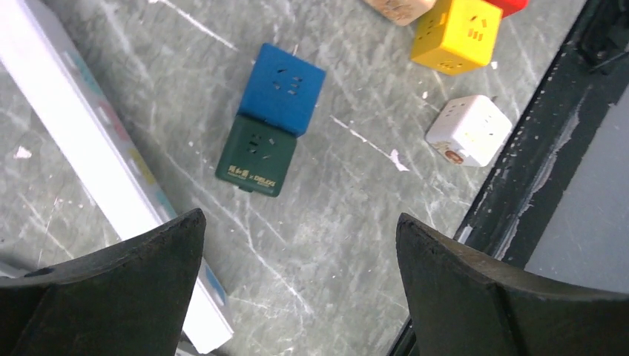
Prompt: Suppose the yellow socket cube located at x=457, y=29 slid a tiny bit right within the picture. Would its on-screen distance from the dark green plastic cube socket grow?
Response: yes

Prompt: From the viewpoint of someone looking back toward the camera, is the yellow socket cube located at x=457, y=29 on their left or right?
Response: left

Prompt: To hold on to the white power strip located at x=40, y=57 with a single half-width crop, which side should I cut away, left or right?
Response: right

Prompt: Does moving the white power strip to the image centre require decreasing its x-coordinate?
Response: no

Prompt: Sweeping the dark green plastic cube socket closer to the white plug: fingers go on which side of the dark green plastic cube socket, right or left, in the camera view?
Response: left

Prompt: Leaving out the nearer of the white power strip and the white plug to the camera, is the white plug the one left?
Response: yes

